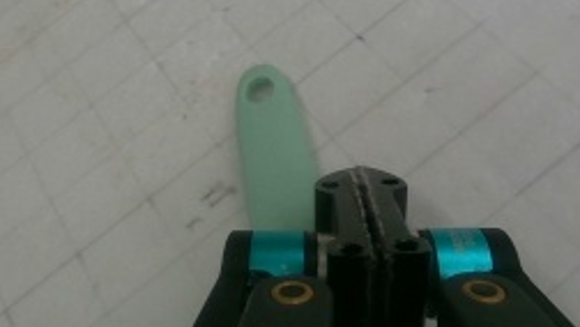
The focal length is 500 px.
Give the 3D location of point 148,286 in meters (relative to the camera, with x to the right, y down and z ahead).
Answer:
(-0.035, 0.031, 0.123)

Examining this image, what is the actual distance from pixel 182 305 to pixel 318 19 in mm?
85

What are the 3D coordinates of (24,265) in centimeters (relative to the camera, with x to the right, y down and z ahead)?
(-7.2, 2.8, 13.6)

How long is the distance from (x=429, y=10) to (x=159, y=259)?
0.313 feet

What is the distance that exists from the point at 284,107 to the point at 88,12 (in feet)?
0.266

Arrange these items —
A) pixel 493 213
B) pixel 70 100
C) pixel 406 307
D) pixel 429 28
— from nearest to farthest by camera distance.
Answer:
pixel 406 307 < pixel 493 213 < pixel 429 28 < pixel 70 100

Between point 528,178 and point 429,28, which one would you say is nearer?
point 528,178

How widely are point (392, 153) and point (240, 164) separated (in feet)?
0.128

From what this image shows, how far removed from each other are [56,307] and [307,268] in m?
0.084

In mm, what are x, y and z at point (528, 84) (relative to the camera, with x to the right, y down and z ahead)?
(57, -19, 118)

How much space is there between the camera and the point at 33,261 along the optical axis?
0.444 ft

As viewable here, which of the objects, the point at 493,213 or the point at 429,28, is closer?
the point at 493,213

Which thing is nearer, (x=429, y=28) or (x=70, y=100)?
(x=429, y=28)

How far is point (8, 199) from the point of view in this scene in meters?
0.146

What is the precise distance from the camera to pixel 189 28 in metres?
0.154

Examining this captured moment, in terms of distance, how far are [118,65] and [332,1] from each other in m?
0.067

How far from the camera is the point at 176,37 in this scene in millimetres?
153

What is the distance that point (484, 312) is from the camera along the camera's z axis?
62 mm

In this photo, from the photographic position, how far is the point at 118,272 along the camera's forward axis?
12.7 cm

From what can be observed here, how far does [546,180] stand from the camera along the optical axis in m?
0.108

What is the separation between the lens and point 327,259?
0.236 feet

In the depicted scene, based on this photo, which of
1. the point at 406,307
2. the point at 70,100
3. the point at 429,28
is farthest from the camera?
the point at 70,100

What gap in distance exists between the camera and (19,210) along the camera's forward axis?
14.3cm
